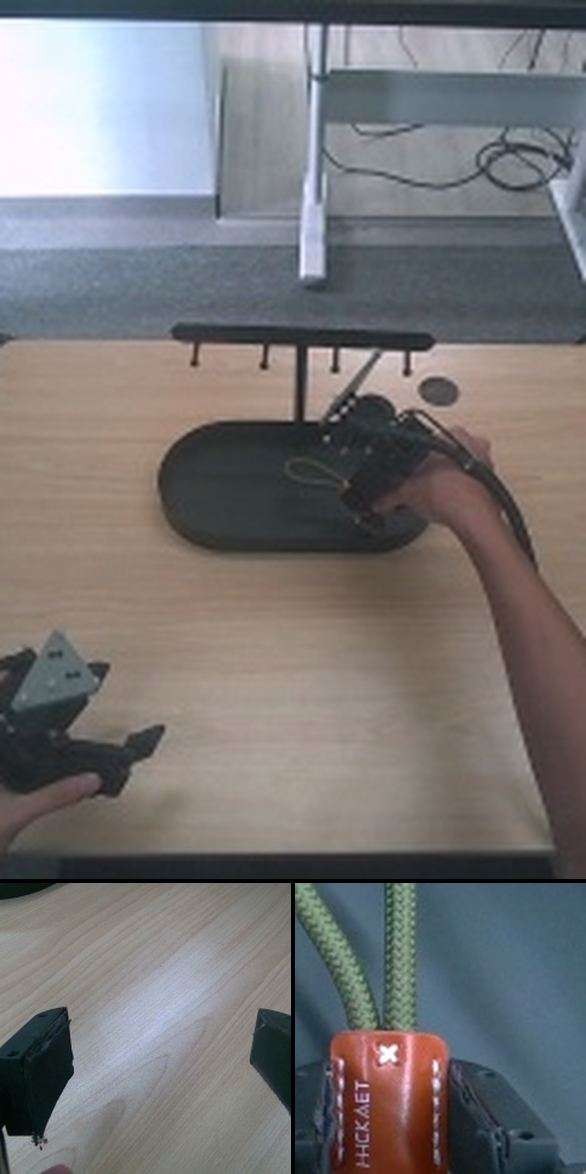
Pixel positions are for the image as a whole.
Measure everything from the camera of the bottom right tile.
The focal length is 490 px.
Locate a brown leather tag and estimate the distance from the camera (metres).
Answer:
[387,1125], 0.092 metres

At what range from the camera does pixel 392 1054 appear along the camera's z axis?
0.092m

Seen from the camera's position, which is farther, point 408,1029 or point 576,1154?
point 576,1154

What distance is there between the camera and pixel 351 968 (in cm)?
9.5

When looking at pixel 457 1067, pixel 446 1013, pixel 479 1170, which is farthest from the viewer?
pixel 446 1013

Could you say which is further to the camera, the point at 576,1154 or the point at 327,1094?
the point at 576,1154

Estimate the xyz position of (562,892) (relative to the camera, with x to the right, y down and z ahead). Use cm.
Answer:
(4.0, -4.5, 17.9)

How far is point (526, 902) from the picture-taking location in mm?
176

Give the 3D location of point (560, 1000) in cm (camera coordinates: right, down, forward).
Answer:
(3.9, -0.9, 17.5)

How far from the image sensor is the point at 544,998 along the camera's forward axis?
17.4 cm

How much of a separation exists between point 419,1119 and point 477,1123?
0.014m

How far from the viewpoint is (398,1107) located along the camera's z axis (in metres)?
0.092

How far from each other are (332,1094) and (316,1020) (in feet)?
0.228

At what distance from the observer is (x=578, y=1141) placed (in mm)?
170

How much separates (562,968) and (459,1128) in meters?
0.101

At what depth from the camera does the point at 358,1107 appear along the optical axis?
0.300 ft

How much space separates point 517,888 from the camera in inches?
6.93

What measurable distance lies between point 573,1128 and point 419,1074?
0.094 m
